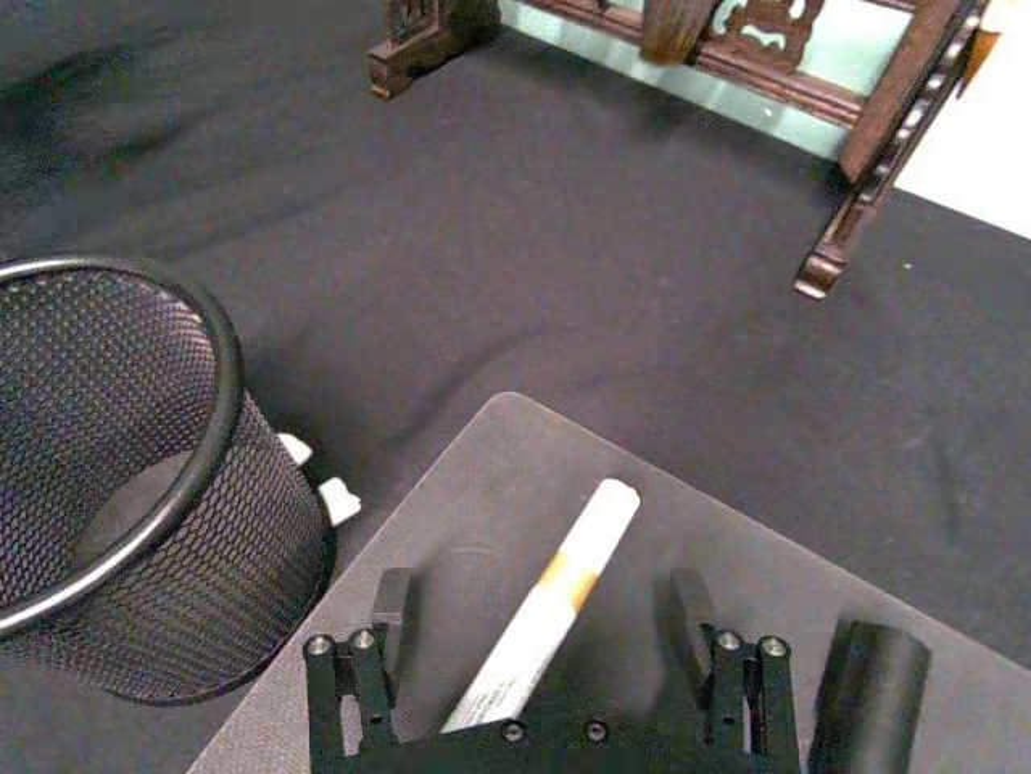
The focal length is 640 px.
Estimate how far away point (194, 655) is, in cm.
15.5
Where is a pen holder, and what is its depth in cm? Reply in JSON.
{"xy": [161, 532], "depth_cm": 10.9}
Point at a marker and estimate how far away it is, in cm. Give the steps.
Pixel: (554, 592)
Edges: (524, 602), (567, 629)
Apparent span = √((567 − 524)² + (629 − 602)²) = 51 px
Physical span ≈ 1.5 cm
Distance = focal length × physical span / apparent span = 640 × 1.5 / 51 = 18.8 cm
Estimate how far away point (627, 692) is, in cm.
18.2
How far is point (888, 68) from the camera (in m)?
0.238
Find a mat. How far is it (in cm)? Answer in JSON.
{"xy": [469, 500], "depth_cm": 21.4}
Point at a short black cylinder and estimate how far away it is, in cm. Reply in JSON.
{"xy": [865, 695], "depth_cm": 16.7}
